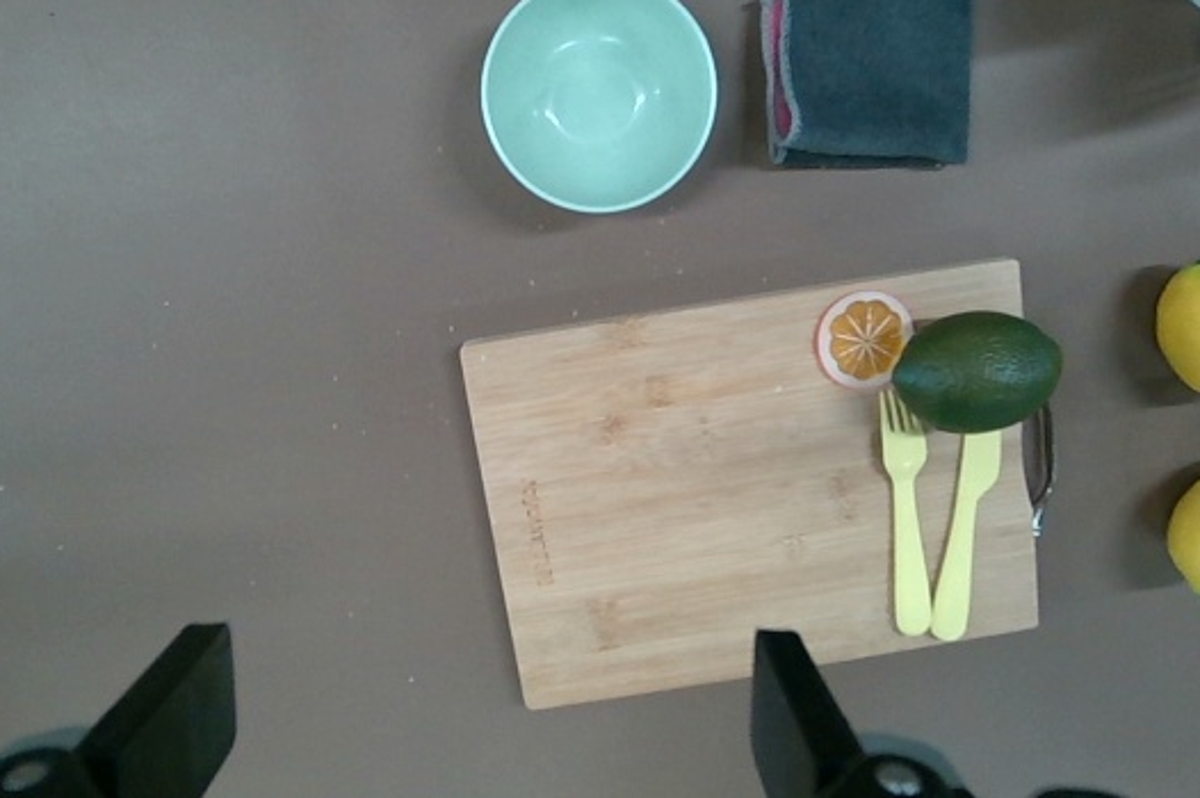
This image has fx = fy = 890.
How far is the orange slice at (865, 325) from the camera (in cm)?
50.3
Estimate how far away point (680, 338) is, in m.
0.51
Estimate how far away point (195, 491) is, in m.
0.54
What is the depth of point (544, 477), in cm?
52.6
